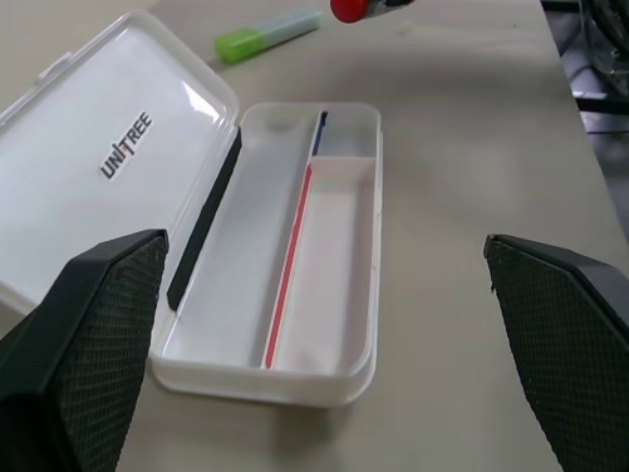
Please tell me the depth of pixel (111, 29) as seen from the camera. Measure in centimeters. Leave out the unit.
24.0
how far away is pixel (285, 337) from the camera in this shot
Measure in centimeters. Leave out the unit.
20.4
How far away from the viewer does pixel (40, 153) sit (centimeters)? Leave out the unit.
18.7
Range to pixel (614, 281) (centimeters)? Leave out the unit.
7.4
Range to pixel (93, 328) (centimeters)? Leave out the unit.
6.6
Does pixel (354, 131) appear deeper in the image than pixel (509, 200)? Reply YES or NO.
YES
For the log: distance between pixel (40, 153) and pixel (111, 29) (centimeters)? Leave out the unit.
9.0
